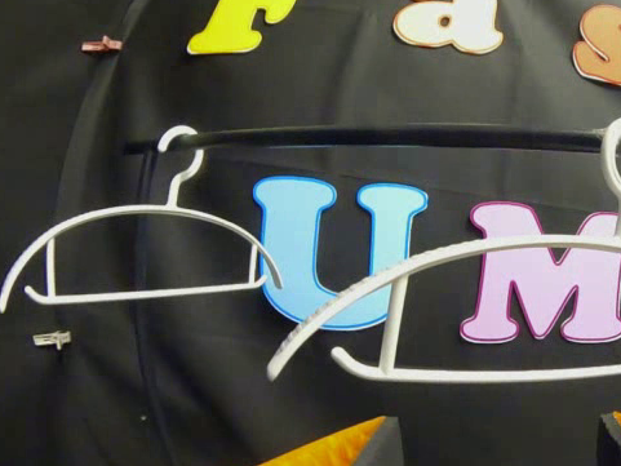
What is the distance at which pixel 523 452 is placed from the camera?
25.44 inches

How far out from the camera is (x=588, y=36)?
2.227 ft

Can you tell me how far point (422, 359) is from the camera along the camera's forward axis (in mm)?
702

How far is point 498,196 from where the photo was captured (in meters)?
0.70

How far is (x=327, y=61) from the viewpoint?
2.644 feet

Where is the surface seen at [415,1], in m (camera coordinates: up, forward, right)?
(0.586, 0.780, 0.176)

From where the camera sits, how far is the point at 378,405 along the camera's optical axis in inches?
28.22

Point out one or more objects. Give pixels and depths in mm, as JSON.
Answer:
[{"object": "rail", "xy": [501, 140], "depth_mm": 246}]

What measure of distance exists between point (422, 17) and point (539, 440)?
1050mm

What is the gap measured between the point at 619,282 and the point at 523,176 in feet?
1.00

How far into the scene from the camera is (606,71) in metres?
0.67

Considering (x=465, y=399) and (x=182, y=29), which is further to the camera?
(x=182, y=29)

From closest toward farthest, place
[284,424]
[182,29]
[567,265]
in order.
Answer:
[567,265]
[284,424]
[182,29]

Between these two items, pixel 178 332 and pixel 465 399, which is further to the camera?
pixel 178 332

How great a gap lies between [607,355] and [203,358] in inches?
31.87

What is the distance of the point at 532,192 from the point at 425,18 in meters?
0.50

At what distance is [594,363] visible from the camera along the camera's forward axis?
2.022 feet

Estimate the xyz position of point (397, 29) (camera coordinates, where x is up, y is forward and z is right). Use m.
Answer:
(0.494, 0.782, 0.143)
